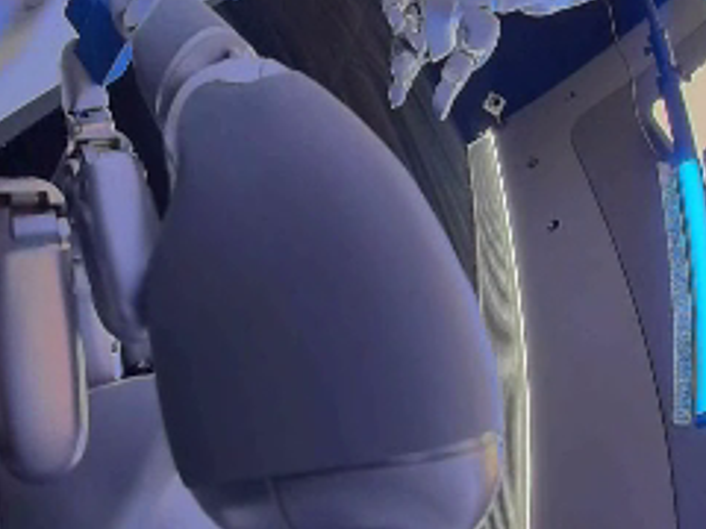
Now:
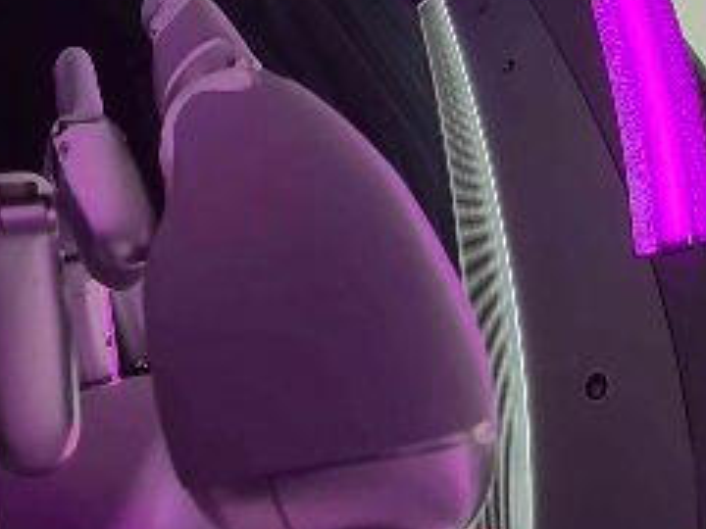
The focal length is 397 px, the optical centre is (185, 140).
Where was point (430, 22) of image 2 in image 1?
[479, 162]
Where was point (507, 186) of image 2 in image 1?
[536, 344]
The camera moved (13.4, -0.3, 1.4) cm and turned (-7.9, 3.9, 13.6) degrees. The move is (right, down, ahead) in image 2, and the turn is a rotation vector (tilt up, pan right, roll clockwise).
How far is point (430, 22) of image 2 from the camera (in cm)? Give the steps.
Match in image 1: (479, 162)
Lens distortion: too large to triangulate
Depth by eye ≈ 242.4 cm
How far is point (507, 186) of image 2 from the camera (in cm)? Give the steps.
Match in image 1: (536, 344)
Lens distortion: too large to triangulate
Depth by eye ≈ 134.0 cm
